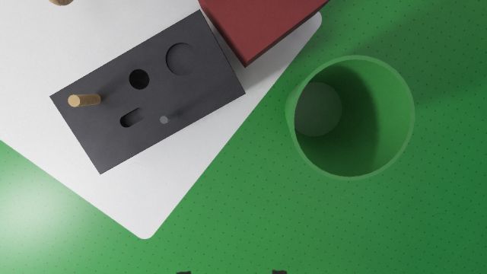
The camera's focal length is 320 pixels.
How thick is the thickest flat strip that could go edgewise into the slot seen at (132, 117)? approximately 1.0 cm
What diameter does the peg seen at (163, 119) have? approximately 0.5 cm
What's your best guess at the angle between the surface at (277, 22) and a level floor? approximately 0°
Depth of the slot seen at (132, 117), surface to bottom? approximately 1.1 cm
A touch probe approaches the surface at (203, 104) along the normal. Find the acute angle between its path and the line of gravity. approximately 0°
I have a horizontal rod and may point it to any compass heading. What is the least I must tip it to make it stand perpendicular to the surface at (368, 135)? approximately 7°
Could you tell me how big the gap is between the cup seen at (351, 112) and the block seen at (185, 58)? approximately 3.7 cm
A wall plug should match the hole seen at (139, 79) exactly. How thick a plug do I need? approximately 1.7 cm
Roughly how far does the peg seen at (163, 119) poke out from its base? approximately 4.0 cm
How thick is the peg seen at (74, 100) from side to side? approximately 0.8 cm
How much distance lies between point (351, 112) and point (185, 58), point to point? approximately 17.1 cm
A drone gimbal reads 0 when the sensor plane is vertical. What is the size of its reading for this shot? approximately 81°
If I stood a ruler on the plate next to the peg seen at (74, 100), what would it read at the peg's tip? approximately 3.5 cm
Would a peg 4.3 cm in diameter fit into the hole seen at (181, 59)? no
